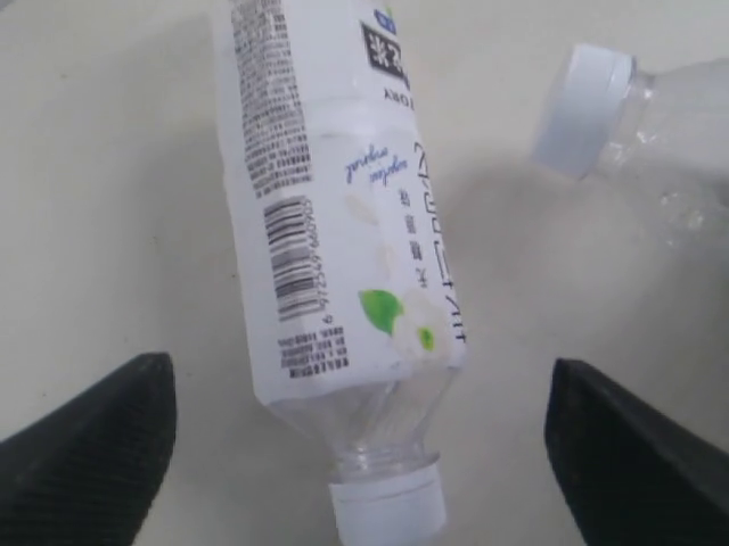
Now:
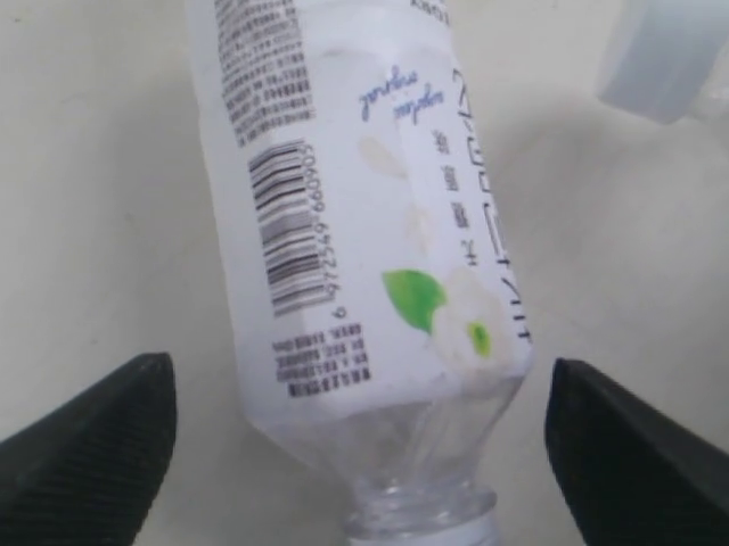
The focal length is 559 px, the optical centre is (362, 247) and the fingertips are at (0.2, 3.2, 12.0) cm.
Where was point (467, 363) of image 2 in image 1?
[417, 355]
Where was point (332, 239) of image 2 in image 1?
[323, 267]
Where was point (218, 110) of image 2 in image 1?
[240, 170]
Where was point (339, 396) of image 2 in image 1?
[325, 377]
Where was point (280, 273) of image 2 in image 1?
[285, 290]
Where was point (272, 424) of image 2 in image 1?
[276, 399]
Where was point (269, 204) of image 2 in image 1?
[278, 240]
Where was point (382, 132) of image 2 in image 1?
[360, 192]
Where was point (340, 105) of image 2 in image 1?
[331, 172]
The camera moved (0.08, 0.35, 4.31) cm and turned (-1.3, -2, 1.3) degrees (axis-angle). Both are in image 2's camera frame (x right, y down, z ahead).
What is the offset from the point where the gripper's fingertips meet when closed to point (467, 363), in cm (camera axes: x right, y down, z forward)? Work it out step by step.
Match in image 1: (417, 355)
Lens distortion: small
Corrected for the turn = (417, 355) rotated by (1.3, 2, -1.3) degrees = (439, 341)
Disparity in x = 439 - 467 = -28 px
Pixels from centre = 439 - 362 = 77 px
Depth = (focal length × move right - pixels from centre × move ahead) / disparity = (559 × 0.08 - 77 × 4.31) / (-28) = (44.72 - 331.87) / (-28) = -287.15 / (-28) = 10.3 cm
Right of the camera = (x - centre x) × depth / focal length = (467 - 362) × 10.3 / 559 = 1.9 cm
Down from the camera = (y - centre y) × depth / focal length = (363 - 247) × 10.3 / 559 = 2.1 cm
From the fingertips = (right, down, depth) - fingertips = (1.9, 2.1, 10.3) - (0.2, 3.2, 12.0) = (1.7, -1.1, -1.7) cm
Is that point where the fingertips would close? maybe
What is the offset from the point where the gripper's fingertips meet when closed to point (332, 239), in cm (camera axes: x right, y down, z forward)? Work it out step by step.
Match in image 1: (323, 267)
Lens distortion: small
Corrected for the turn = (323, 267) rotated by (1.3, 2, -1.3) degrees = (343, 255)
Disparity in y = 255 - 239 = 16 px
Pixels from centre = 255 - 247 = 8 px
Depth = (focal length × move down - pixels from centre × move ahead) / disparity = (559 × 0.35 - 8 × 4.31) / 16 = (195.65 - 34.48) / 16 = 161.17 / 16 = 10.1 cm
Right of the camera = (x - centre x) × depth / focal length = (332 - 362) × 10.1 / 559 = -0.5 cm
Down from the camera = (y - centre y) × depth / focal length = (239 - 247) × 10.1 / 559 = -0.1 cm
From the fingertips = (right, down, depth) - fingertips = (-0.5, -0.1, 10.1) - (0.2, 3.2, 12.0) = (-0.7, -3.3, -1.9) cm
Is that point where the fingertips would close? no
